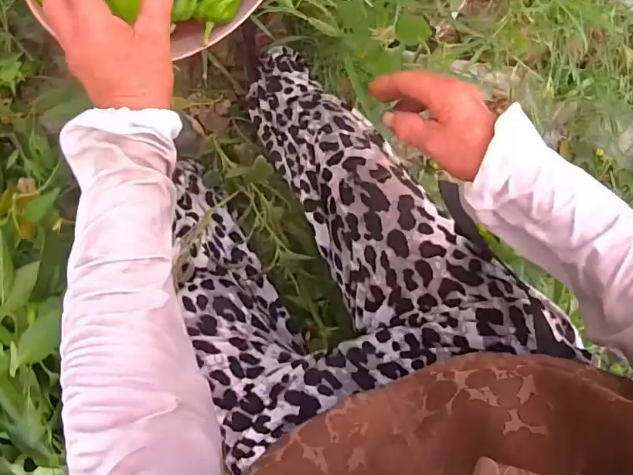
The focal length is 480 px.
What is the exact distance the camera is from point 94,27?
0.259m

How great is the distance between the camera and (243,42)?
82.1cm

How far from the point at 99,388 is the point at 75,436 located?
0.121 ft

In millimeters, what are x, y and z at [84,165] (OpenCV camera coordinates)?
(-172, -46, 316)

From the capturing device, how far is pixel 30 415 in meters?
0.327

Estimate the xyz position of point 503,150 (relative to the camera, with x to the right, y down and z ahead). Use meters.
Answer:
(0.131, -0.059, 0.311)

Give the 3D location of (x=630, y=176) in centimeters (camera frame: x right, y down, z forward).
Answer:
(91.7, -15.2, 116.8)

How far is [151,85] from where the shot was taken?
0.929 feet

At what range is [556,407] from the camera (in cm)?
21.9

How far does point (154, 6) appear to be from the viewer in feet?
0.911

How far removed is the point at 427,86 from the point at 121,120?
0.226 meters

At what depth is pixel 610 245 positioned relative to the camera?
0.289m

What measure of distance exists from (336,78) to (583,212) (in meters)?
0.575

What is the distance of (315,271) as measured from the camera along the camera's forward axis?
770 mm

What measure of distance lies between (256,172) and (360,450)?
46.7cm

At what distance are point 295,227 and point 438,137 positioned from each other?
410 mm

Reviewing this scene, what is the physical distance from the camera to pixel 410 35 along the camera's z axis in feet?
1.912
